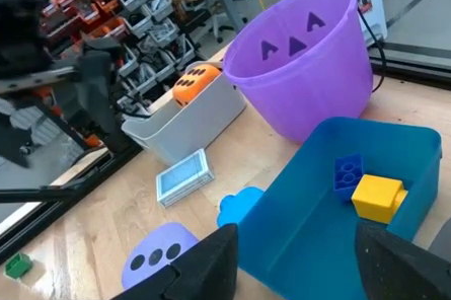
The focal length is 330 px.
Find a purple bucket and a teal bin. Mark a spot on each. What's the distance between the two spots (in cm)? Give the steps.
Purple bucket: at (308, 65), depth ≈ 33.1 cm
Teal bin: at (292, 247), depth ≈ 34.0 cm
Gap in the image plane ≈ 18.8 cm
Depth gap = 34.0 - 33.1 = 0.9 cm
Total distance = √(gap in the image plane² + depth gap²) = √(18.8² + 0.9²) = 18.8 cm
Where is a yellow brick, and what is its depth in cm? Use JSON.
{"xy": [378, 196], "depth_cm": 29.9}
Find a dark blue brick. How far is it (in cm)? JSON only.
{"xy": [348, 172], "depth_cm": 34.7}
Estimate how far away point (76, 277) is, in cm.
48.2
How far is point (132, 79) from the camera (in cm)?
208.2
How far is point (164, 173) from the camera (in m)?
0.525
